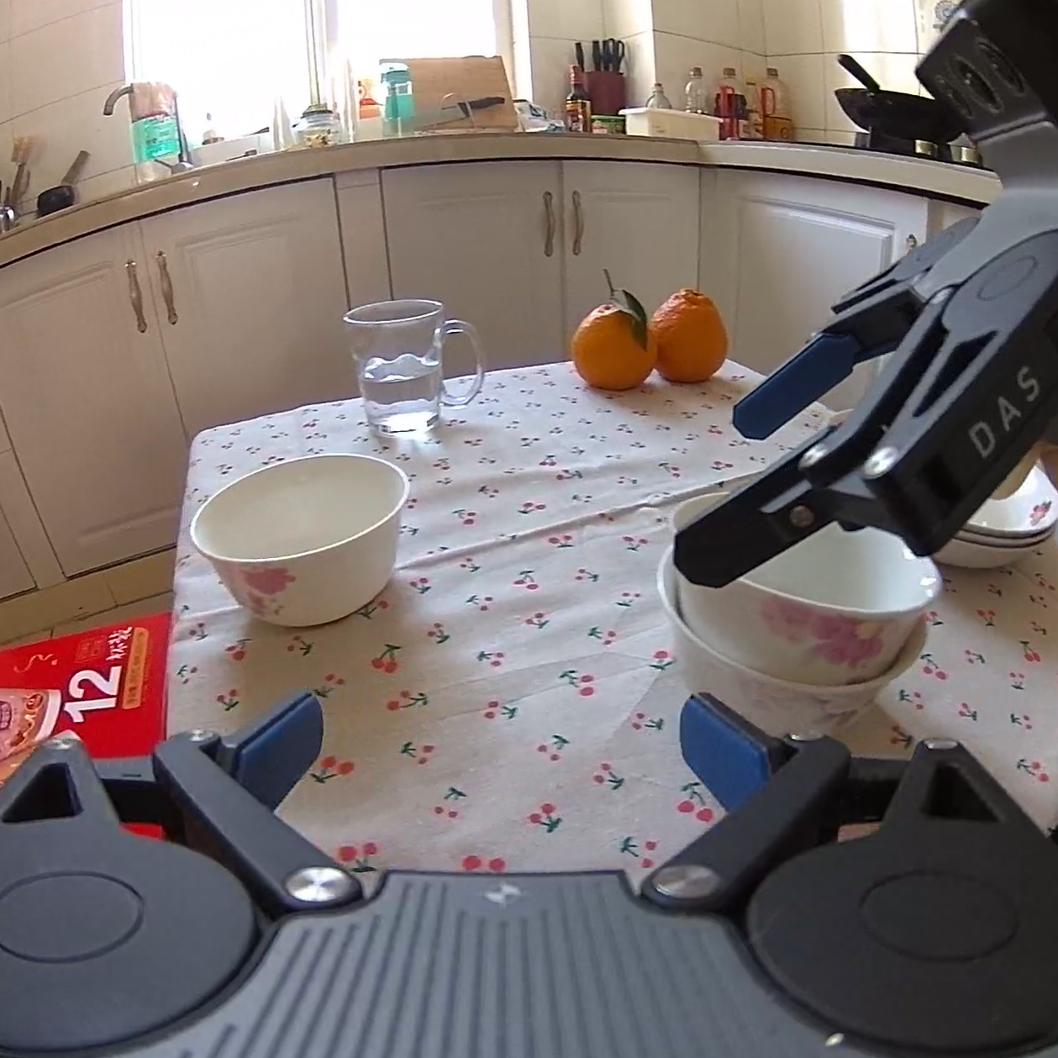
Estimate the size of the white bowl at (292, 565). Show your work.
Real size: about 8.5 cm
Edge pixels: (214, 567), (399, 515)
Apparent size = sqrt((399 - 214)^2 + (567 - 515)^2) = 192 px
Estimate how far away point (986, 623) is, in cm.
26.9
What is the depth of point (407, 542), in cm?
35.9
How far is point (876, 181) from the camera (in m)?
0.80
